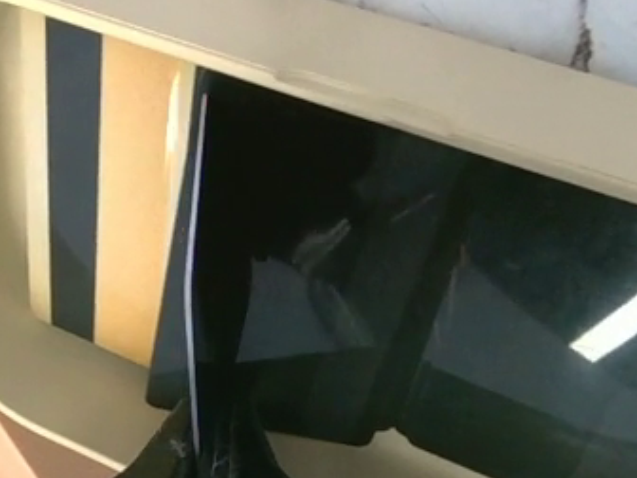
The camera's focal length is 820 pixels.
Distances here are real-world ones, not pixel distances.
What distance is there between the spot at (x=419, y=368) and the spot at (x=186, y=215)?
approximately 5.9 cm
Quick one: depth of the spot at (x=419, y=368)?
approximately 17.6 cm
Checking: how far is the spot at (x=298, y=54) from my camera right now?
approximately 12.3 cm
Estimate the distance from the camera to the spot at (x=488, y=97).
approximately 12.2 cm
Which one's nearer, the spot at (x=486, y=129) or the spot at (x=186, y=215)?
the spot at (x=486, y=129)
